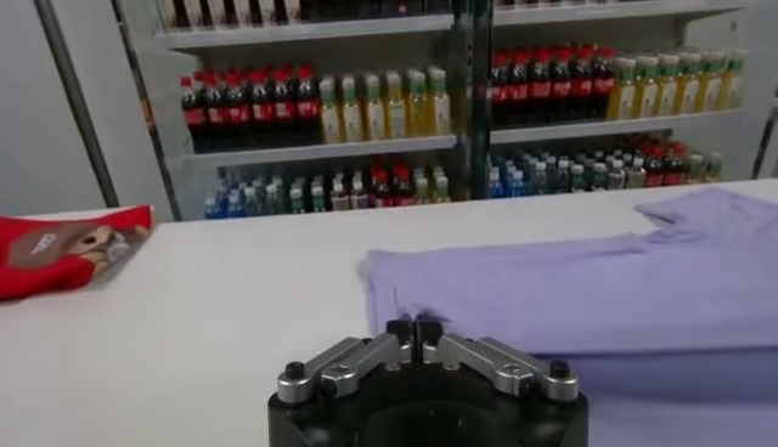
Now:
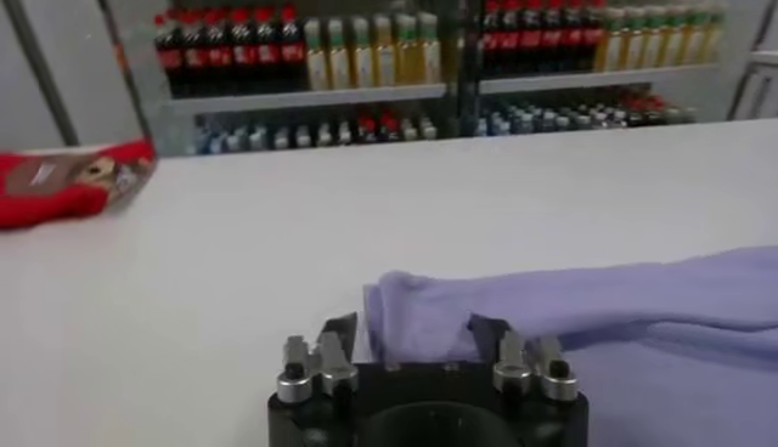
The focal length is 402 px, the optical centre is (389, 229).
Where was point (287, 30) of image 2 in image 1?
[303, 88]
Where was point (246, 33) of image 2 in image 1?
[264, 91]
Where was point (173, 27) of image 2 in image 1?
[198, 87]
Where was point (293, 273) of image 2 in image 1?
[252, 358]
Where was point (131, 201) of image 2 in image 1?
[121, 270]
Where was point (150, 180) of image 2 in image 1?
[143, 247]
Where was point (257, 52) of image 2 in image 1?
[274, 109]
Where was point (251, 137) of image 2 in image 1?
[267, 188]
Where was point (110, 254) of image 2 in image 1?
[84, 330]
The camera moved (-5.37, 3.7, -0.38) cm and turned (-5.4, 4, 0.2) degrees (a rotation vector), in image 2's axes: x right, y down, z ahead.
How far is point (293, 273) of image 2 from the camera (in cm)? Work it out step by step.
In image 1: (252, 358)
Lens distortion: small
Without the rotation = (252, 358) rotated by (5.4, -4, -0.2) degrees = (224, 321)
Parallax in x = 224 - 293 = -69 px
Pixels from centre = 224 - 389 = -165 px
Depth = (focal length × move right - pixels from centre × move ahead) / parallax = (402 × (-5.37) - (-165) × (-0.38)) / (-69) = (-2158.74 - 62.7) / (-69) = -2221.44 / (-69) = 32.2 cm
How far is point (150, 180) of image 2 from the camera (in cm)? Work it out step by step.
In image 1: (143, 247)
Lens distortion: small
Without the rotation = (143, 247) rotated by (5.4, -4, -0.2) degrees = (103, 210)
Parallax in x = 103 - 150 = -47 px
Pixels from centre = 103 - 389 = -286 px
Depth = (focal length × move right - pixels from centre × move ahead) / parallax = (402 × (-5.37) - (-286) × (-0.38)) / (-47) = (-2158.74 - 108.68) / (-47) = -2267.42 / (-47) = 48.2 cm
